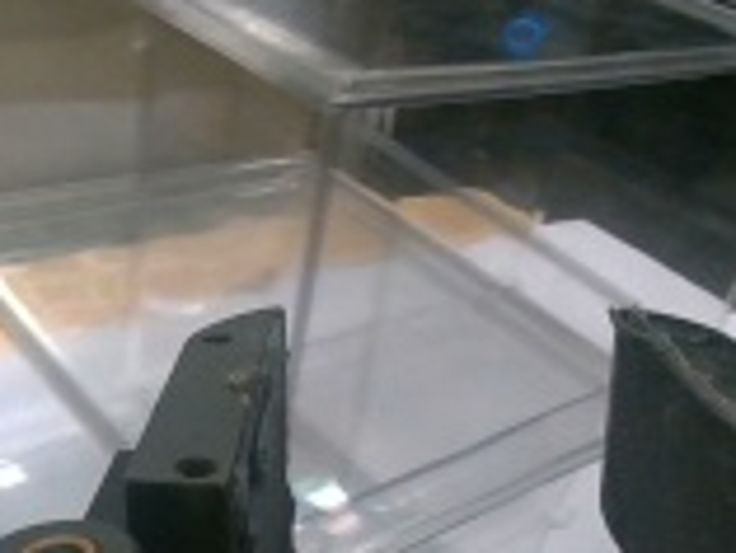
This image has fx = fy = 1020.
the surface at <719, 105> depth from viewpoint (millimetres):
236
larger camera distance the surface at <691, 185> or the box at pixel <339, 171>:
surface at <691, 185>
depth reading for the surface at <672, 194> (millimetres):
244
the surface at <264, 114> distance to camera (millimetres):
171
distance camera to the surface at <630, 16> (millimetres):
241
the surface at <203, 231> depth (from camera) (millimetres):
193
estimated depth of the surface at <157, 180> (millimetres):
204
